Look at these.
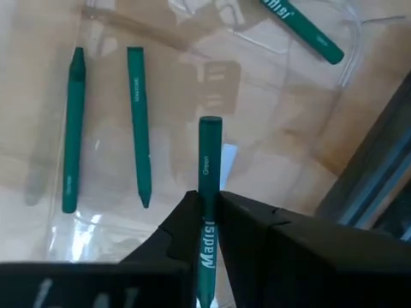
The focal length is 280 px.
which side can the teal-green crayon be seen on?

left

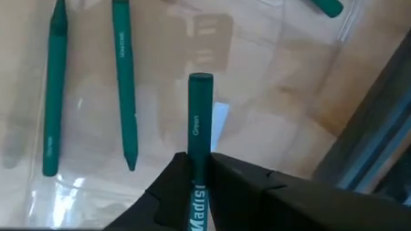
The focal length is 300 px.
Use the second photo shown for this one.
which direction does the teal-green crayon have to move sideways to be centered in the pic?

right

